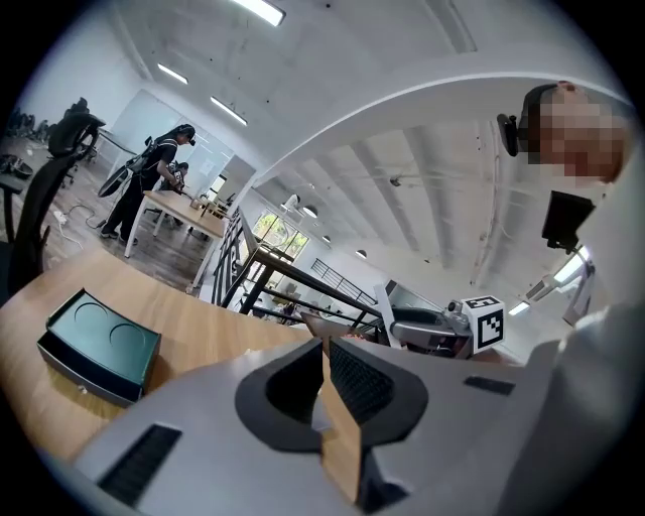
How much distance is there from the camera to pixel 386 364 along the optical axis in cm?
6.3

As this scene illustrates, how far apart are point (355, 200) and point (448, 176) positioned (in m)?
3.031

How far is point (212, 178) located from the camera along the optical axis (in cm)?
363.7

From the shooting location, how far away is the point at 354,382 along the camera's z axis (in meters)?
0.074

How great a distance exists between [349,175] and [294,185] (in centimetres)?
297.2

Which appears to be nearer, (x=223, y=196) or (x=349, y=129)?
(x=349, y=129)

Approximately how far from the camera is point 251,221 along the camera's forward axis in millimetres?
6195

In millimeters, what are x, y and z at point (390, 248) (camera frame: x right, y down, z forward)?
(2803, -482, 6187)

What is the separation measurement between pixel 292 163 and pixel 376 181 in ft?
7.281

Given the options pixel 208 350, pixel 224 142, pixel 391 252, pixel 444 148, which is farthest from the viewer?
pixel 391 252

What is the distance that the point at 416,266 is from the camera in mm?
5378

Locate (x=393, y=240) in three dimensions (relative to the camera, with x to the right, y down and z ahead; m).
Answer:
(2.733, -0.771, 5.728)

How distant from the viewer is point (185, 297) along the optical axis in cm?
47.9

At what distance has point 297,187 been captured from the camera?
6.090m

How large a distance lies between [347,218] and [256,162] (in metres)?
4.083

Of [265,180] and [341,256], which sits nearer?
[265,180]

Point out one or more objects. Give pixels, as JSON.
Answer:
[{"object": "dark green box", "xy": [100, 347]}]

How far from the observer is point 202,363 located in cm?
31.4
